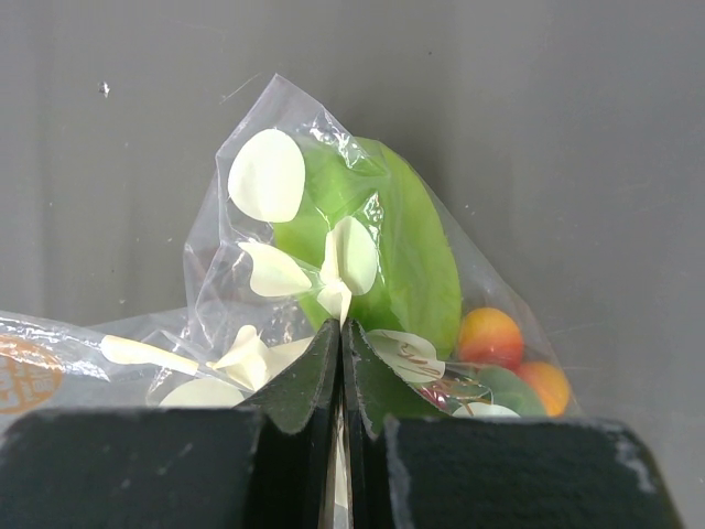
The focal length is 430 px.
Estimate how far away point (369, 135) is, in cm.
18.2
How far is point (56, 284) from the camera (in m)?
0.24
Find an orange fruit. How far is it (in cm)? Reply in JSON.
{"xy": [544, 377], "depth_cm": 17.1}
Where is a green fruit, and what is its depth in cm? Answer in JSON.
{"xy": [414, 297], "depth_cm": 13.8}
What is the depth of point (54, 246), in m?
0.23
